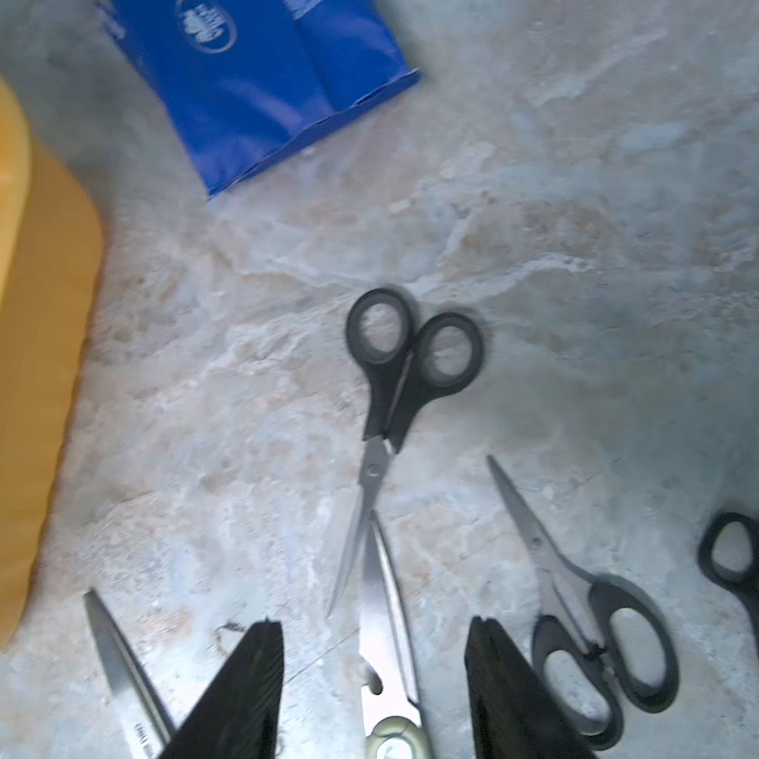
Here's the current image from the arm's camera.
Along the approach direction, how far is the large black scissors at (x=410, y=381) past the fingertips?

12.5 centimetres

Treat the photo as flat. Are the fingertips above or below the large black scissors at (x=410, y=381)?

below

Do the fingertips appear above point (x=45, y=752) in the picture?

yes

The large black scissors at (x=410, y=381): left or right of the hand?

right

